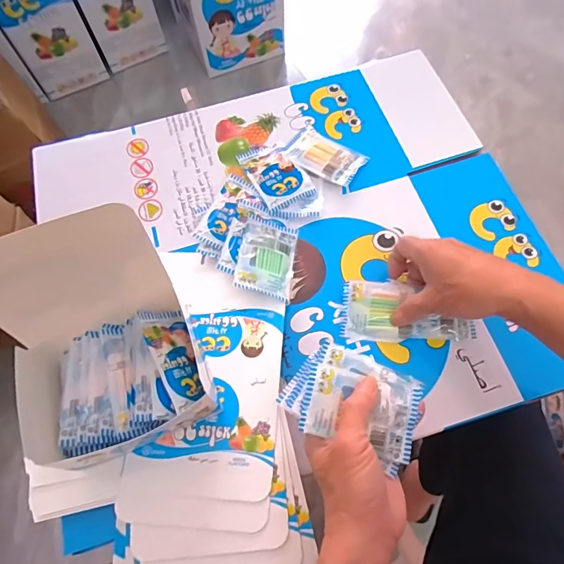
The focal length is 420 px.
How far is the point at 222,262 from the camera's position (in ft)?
1.545

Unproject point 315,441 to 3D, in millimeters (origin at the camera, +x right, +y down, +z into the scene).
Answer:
(29, 140, 370)

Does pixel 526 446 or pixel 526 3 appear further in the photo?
pixel 526 3

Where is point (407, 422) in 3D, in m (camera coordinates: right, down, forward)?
(0.111, 0.124, 0.373)

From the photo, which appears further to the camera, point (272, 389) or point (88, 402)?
point (272, 389)

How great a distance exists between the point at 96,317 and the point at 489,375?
0.402m

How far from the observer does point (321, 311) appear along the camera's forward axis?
0.479 meters

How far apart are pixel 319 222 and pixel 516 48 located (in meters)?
1.386

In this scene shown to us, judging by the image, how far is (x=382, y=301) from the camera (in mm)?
462

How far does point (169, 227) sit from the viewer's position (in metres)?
0.527

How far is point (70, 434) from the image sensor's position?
0.364 metres

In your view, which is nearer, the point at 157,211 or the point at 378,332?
the point at 378,332

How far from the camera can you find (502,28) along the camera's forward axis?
57.77 inches

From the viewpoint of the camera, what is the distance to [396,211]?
1.731ft

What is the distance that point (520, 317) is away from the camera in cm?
34.9

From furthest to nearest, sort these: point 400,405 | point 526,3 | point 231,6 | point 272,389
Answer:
1. point 526,3
2. point 231,6
3. point 272,389
4. point 400,405

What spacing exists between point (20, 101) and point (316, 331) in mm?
1013

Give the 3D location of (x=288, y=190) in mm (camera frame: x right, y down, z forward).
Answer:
(8, -113, 524)

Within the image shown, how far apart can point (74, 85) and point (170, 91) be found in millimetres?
333

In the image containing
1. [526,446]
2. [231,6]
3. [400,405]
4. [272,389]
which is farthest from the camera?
[231,6]

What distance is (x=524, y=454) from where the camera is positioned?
501mm

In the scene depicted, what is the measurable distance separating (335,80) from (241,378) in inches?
17.77

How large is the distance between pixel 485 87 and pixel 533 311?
1.390m
